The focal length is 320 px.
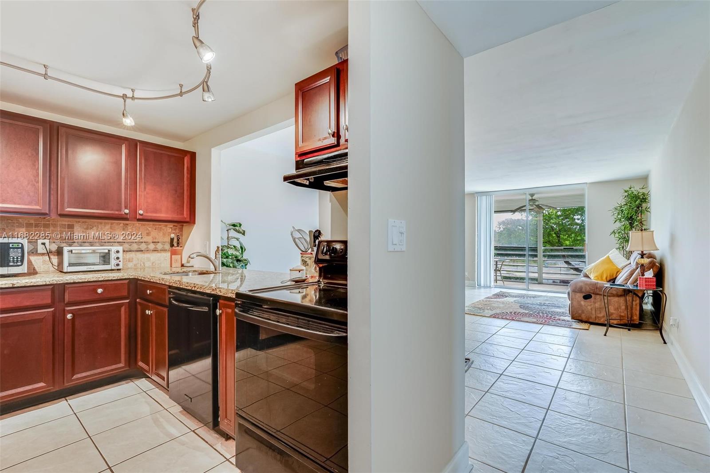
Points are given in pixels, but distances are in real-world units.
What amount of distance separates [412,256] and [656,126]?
13.1 feet

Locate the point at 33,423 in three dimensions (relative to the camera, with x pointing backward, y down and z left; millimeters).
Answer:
(-2170, 1253, 2148)

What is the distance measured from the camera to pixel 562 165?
527 centimetres

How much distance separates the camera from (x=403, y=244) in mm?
1248

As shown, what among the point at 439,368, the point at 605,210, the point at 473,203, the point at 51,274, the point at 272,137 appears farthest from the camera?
the point at 473,203

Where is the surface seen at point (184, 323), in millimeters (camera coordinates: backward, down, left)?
(-2113, 567, 1107)

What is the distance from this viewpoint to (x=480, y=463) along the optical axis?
177 cm

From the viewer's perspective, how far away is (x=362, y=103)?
1.13 metres

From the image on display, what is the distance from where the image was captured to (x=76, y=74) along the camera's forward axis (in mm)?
2285

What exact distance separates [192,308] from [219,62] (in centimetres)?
161

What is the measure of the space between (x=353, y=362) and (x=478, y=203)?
25.6ft

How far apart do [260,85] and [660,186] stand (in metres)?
5.28

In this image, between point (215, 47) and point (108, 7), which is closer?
point (108, 7)

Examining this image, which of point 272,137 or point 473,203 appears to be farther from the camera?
point 473,203

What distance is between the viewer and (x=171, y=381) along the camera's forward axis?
2299mm

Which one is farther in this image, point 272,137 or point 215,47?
point 272,137

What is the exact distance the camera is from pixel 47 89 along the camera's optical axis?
2.48m

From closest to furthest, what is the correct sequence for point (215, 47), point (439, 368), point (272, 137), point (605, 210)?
point (439, 368) → point (215, 47) → point (272, 137) → point (605, 210)

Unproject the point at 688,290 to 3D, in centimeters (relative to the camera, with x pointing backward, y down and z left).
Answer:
(-280, 47, -288)

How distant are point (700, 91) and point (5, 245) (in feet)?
17.5

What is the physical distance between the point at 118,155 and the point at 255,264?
8.27 feet

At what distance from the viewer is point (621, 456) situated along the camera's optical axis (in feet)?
5.89

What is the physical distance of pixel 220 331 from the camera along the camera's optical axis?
1886mm
